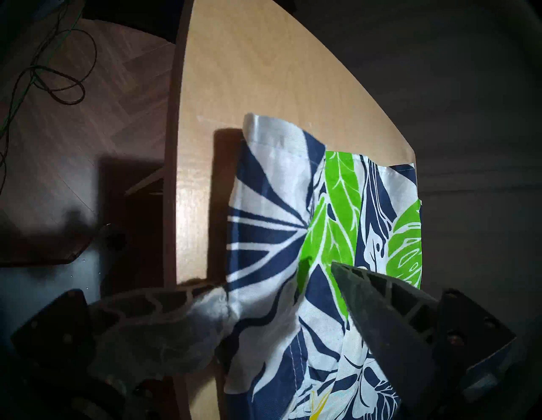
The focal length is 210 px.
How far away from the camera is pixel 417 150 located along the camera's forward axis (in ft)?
2.90

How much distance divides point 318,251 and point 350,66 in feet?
4.46

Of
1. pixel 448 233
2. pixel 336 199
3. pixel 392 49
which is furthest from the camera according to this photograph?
pixel 392 49

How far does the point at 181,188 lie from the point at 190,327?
0.05 metres

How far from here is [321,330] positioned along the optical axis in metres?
0.12

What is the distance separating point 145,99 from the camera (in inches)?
28.43

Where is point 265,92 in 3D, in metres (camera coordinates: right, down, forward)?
(-0.001, -0.070, 0.121)

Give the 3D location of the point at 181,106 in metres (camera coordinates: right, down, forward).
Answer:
(-0.037, -0.044, 0.085)

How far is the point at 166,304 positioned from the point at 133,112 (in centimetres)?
87.0

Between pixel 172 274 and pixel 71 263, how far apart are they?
27.29 inches

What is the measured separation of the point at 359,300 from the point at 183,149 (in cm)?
10.0

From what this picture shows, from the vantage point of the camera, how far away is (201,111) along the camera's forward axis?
0.299 feet

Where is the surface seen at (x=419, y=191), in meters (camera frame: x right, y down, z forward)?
(0.708, -0.080, 0.889)

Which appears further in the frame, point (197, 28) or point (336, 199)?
point (336, 199)

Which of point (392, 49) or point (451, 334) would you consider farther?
point (392, 49)

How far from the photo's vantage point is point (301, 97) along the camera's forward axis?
0.15 meters

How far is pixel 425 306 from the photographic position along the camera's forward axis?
0.06m

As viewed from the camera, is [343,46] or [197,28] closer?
[197,28]

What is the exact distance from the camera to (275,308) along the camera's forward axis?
3.59 inches

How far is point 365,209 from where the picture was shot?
0.689ft

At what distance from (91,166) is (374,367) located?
86.4 centimetres

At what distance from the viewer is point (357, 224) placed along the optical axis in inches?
6.97

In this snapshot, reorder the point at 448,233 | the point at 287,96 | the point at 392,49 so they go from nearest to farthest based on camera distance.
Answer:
the point at 287,96 → the point at 448,233 → the point at 392,49
